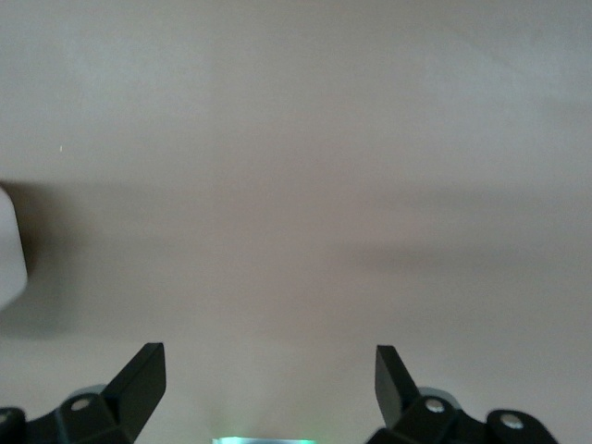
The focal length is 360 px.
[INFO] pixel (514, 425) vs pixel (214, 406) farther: pixel (214, 406)
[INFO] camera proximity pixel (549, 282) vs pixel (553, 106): pixel (553, 106)
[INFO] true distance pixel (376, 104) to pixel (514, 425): 46.1cm
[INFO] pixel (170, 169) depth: 52.5cm
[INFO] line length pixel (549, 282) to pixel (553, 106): 27.4cm
